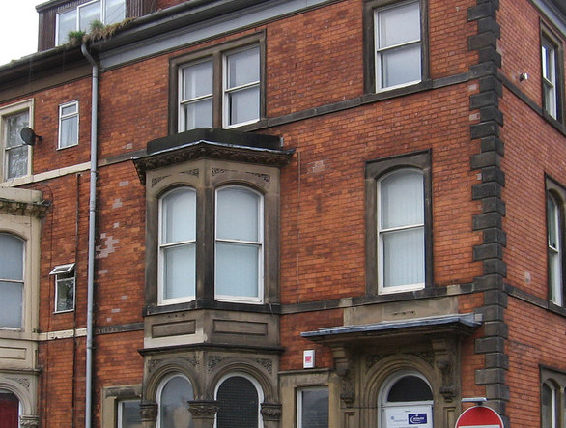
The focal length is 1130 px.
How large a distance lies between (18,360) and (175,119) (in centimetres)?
592

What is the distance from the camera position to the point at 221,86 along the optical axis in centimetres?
2164

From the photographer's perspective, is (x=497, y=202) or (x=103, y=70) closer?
(x=497, y=202)

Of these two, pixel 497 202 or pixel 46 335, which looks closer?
pixel 497 202

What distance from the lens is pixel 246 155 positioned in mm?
20085

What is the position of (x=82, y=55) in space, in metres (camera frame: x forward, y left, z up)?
(23.85, 4.21, 3.33)

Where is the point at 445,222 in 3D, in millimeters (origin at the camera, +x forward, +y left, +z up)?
(18257, -2625, -140)

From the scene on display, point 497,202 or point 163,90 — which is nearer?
point 497,202

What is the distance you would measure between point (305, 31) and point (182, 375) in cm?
657

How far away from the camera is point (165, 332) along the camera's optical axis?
20.0 metres

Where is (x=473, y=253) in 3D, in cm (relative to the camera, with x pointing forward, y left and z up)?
(1781, -300, -62)

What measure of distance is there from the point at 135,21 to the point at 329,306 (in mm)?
7515

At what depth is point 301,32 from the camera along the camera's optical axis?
20.7 m

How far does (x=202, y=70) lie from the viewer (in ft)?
72.9

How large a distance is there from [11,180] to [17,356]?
400 centimetres

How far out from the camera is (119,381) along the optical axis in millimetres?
21788

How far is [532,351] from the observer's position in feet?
60.9

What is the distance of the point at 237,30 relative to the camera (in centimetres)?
2164

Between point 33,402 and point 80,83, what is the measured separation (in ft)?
22.1

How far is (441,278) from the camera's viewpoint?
18.1m

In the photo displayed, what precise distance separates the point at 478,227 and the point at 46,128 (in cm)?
1065
